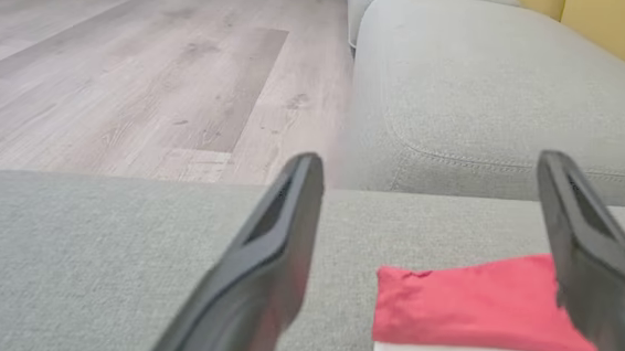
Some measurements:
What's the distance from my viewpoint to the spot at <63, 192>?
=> Approximately 40 cm.
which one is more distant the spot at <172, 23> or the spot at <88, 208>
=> The spot at <172, 23>.
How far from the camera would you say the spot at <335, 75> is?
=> Approximately 183 cm.
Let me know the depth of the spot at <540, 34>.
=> Approximately 108 cm.
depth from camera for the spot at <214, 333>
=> Approximately 7 cm.
